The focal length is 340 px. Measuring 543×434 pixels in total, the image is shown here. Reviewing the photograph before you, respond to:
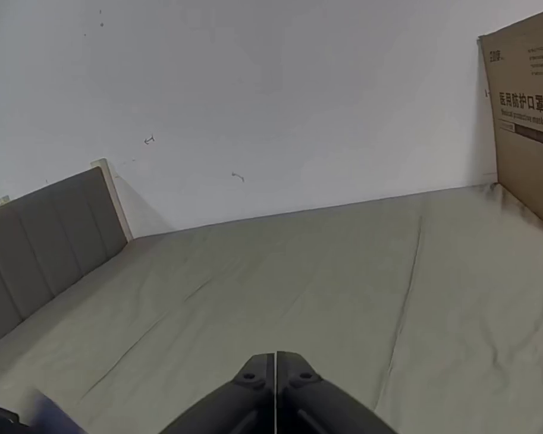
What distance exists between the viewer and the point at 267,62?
108.7cm

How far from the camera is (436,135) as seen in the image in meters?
1.036

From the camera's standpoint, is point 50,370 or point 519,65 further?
point 519,65

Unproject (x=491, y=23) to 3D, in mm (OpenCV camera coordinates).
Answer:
(731, -645, 847)

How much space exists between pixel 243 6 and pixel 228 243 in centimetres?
82.0

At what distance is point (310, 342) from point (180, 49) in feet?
3.620

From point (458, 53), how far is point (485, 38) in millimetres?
108

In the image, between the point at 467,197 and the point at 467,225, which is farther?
the point at 467,197

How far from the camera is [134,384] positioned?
509 millimetres

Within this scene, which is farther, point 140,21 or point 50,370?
point 140,21

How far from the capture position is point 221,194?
1302 mm

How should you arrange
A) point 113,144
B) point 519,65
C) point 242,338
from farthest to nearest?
point 113,144, point 519,65, point 242,338

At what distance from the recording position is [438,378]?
0.379 metres

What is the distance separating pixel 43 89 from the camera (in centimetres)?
132.9

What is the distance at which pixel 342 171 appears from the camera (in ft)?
3.805

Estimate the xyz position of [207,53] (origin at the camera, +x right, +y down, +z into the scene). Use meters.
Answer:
(-0.233, -0.593, 1.119)

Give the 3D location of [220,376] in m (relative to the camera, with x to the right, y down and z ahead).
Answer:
(-0.080, 0.253, 0.493)

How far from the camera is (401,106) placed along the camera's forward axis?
1.034 meters

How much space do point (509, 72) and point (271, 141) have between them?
812 millimetres

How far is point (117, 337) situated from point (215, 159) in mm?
774

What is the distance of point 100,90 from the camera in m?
1.265

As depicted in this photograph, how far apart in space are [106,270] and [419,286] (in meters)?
1.030

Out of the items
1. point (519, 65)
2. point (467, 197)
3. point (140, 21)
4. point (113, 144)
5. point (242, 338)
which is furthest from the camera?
point (113, 144)
